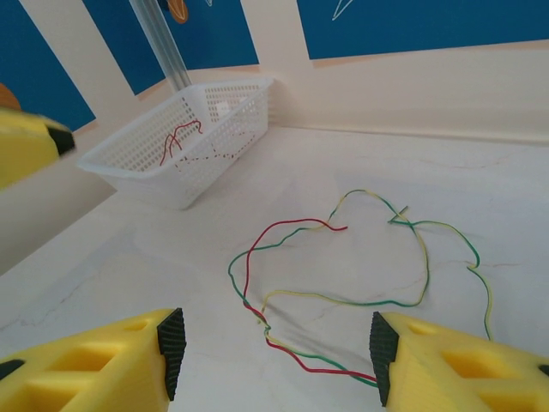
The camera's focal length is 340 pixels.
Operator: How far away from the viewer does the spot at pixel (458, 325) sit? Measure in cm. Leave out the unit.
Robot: 29.8
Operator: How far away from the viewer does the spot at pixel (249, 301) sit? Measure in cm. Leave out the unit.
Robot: 38.7
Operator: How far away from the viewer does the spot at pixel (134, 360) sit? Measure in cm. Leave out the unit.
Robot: 6.6
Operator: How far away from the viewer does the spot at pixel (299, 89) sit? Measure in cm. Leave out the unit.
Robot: 66.5
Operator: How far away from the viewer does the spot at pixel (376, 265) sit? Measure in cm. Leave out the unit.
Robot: 37.5
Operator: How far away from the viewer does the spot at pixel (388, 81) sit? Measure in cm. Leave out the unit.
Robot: 54.6
